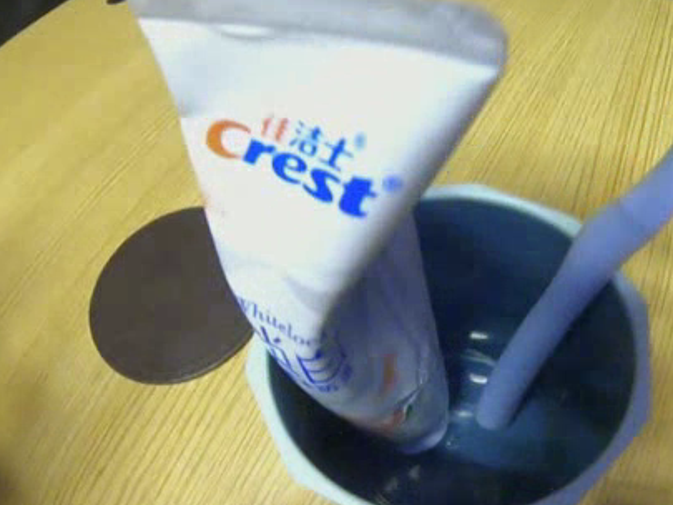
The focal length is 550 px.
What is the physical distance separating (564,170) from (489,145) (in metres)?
0.042

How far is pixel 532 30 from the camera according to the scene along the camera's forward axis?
320mm

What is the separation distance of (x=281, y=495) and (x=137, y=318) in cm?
11.8

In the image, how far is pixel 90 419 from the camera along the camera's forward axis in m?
0.226

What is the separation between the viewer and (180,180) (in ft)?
0.978

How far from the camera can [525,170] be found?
0.248 meters

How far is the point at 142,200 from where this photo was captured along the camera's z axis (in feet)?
0.987

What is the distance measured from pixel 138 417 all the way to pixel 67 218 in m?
0.165

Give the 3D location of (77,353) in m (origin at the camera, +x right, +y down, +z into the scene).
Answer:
(-0.138, 0.053, 0.248)

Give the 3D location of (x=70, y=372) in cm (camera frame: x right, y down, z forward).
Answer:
(-14.1, 6.3, 24.2)

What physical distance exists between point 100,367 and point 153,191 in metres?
0.118

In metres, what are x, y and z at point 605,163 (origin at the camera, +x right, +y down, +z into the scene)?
(0.133, -0.055, 0.241)

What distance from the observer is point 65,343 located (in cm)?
25.4

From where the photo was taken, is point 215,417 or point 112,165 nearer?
point 215,417

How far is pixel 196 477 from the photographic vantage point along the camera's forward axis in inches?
7.93

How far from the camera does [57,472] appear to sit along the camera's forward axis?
0.214m

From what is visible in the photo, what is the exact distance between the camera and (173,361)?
0.229 m

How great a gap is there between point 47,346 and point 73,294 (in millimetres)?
35

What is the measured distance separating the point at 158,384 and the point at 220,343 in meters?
0.038
